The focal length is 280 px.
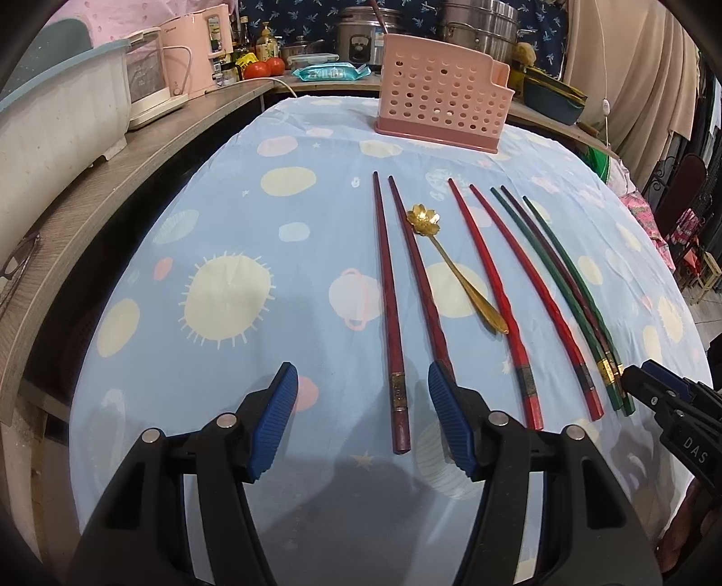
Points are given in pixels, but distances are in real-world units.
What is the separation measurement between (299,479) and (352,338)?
0.077 m

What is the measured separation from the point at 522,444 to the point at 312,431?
0.090 meters

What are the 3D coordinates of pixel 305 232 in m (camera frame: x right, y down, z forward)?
(-0.041, -0.044, 0.196)

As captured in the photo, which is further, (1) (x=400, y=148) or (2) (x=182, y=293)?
(1) (x=400, y=148)

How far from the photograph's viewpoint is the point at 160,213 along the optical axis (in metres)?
0.222

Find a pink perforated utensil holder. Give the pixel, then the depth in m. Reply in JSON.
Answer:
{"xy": [440, 101], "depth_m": 0.287}

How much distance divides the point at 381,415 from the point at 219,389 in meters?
0.083

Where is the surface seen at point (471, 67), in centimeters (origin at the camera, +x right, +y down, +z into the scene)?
(13.8, -28.3, 24.3)

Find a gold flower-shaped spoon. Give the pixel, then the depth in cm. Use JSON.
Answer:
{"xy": [455, 266], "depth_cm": 18.3}

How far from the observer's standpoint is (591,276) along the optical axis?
0.189m

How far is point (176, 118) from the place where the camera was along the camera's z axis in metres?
0.317

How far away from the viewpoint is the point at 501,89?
0.260m

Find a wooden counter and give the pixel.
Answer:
(135, 171)

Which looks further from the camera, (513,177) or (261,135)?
(261,135)

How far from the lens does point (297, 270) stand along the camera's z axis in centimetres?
17.3

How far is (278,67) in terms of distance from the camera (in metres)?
0.646

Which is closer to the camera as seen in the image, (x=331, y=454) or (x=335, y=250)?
(x=331, y=454)

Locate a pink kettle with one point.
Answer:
[199, 50]

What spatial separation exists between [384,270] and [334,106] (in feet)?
1.292

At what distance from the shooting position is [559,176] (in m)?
0.317

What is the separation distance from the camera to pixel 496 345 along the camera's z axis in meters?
0.147
